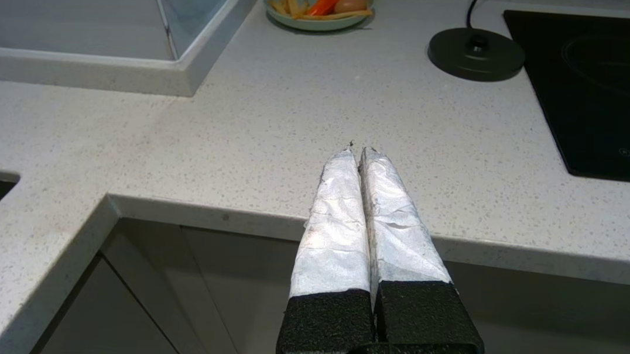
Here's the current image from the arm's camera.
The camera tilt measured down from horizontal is 47°.
